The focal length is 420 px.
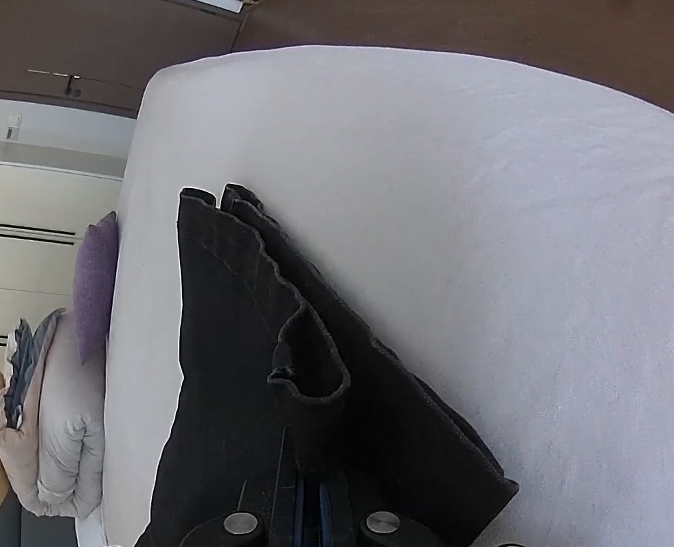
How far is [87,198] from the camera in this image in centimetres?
233.0

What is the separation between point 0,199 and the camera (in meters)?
2.03

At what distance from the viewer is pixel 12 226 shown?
83.82 inches

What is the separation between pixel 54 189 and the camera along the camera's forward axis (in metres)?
2.20
